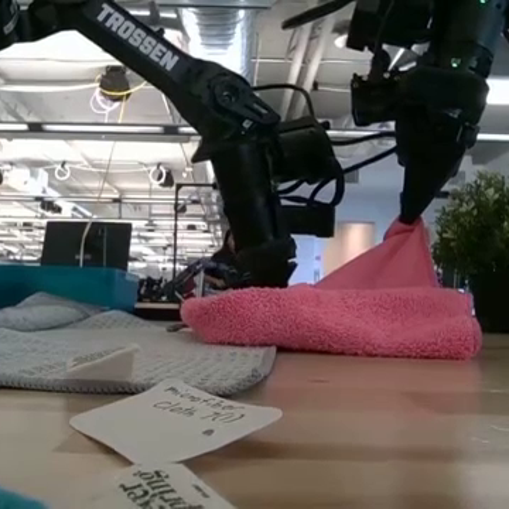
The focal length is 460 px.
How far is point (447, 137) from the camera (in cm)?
38.2
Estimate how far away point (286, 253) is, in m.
0.407
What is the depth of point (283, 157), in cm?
49.2
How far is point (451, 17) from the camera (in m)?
0.401
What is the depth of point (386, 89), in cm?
40.3
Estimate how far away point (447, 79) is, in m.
0.332
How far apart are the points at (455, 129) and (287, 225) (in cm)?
17.2
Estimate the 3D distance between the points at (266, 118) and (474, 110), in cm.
20.6
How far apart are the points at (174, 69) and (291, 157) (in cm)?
15.1
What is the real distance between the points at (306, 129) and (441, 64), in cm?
15.0
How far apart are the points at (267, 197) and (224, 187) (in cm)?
4.8
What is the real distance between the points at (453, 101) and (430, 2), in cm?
14.0
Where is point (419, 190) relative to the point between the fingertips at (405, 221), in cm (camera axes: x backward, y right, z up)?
1.3, 0.8, 2.7
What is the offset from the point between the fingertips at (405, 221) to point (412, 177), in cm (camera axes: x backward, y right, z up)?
1.2, 0.2, 3.8
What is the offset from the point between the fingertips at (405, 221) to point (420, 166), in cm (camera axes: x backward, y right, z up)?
1.3, 0.9, 4.8
